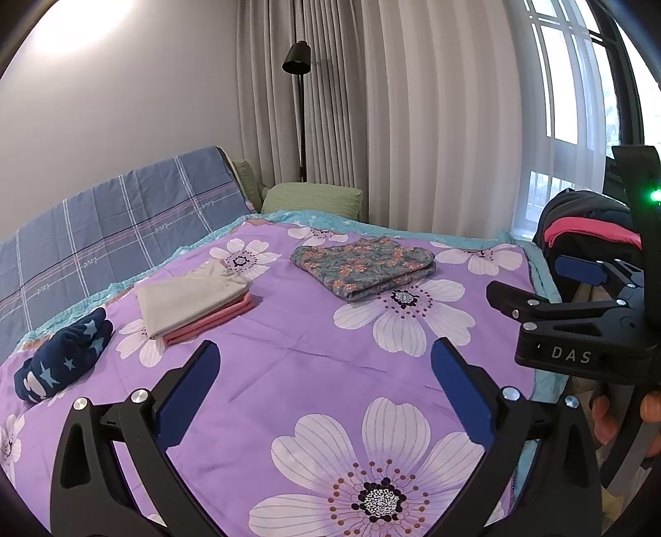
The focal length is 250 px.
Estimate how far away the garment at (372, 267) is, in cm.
50.4
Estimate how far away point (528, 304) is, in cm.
10.5
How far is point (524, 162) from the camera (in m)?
0.760
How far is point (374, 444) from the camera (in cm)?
22.5
